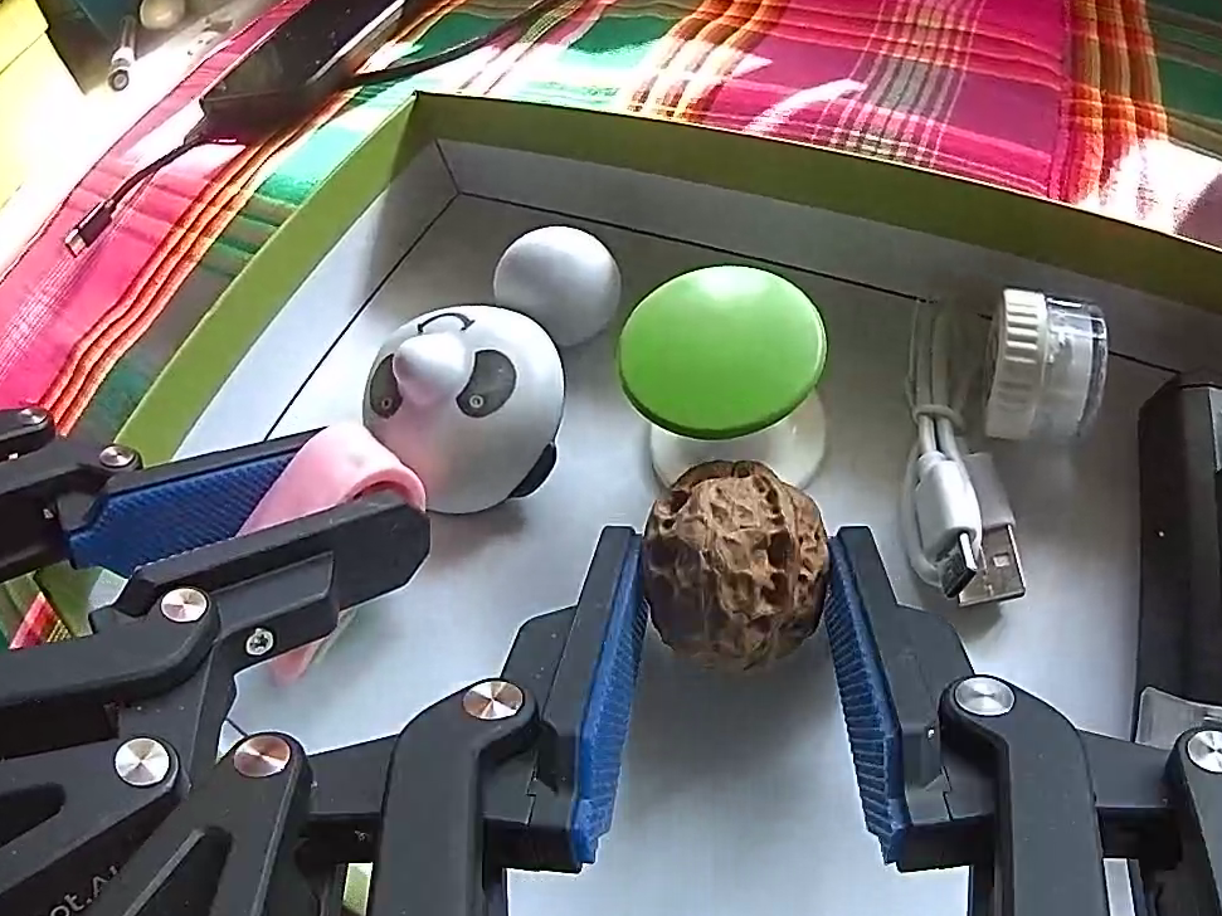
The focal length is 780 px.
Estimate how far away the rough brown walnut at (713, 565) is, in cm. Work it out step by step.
Actual span ≈ 2.7 cm
Endpoints: (643, 565), (827, 565)
Span in pixels = 827 - 643 = 184 px
Distance from the camera = focal length · actual span / span in pixels = 780 · 2.7 / 184 = 11.4 cm
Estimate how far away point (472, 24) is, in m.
0.273
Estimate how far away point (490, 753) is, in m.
0.071
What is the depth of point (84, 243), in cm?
23.2
